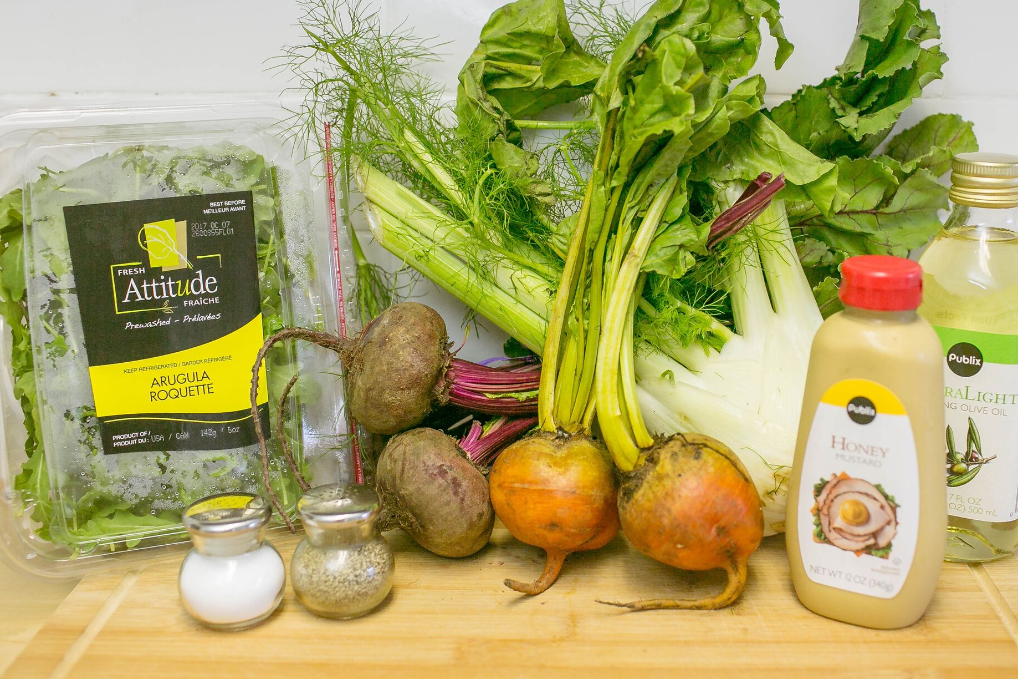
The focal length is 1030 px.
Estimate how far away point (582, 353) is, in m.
0.562
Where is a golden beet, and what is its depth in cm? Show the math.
Pixel: (694, 513)
Edges: (671, 439), (721, 607)
Size in pixels = √((721 − 671)² + (607 − 439)²) = 175 px
Physical size ≈ 8.8 cm
Distance from the camera = focal length × physical size / size in pixels = 1030 × 8.8 / 175 = 51.8 cm
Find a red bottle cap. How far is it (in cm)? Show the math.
Pixel: (880, 283)
Edges: (843, 279), (920, 286)
Size in pixels = √((920 − 843)² + (286 − 279)²) = 77 px
Physical size ≈ 3.6 cm
Distance from the camera = focal length × physical size / size in pixels = 1030 × 3.6 / 77 = 48.2 cm
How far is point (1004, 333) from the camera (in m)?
0.534
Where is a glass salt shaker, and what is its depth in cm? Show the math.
Pixel: (230, 562)
Edges: (227, 493), (234, 628)
Size in pixels = √((234 − 227)² + (628 − 493)²) = 135 px
Physical size ≈ 6.7 cm
Distance from the camera = focal length × physical size / size in pixels = 1030 × 6.7 / 135 = 51.1 cm
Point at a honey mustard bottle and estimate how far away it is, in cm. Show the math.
Pixel: (871, 453)
Edges: (862, 623), (881, 256)
Size in pixels = √((881 − 862)² + (623 − 256)²) = 367 px
Physical size ≈ 17.6 cm
Distance from the camera = focal length × physical size / size in pixels = 1030 × 17.6 / 367 = 49.4 cm
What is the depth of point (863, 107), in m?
0.625
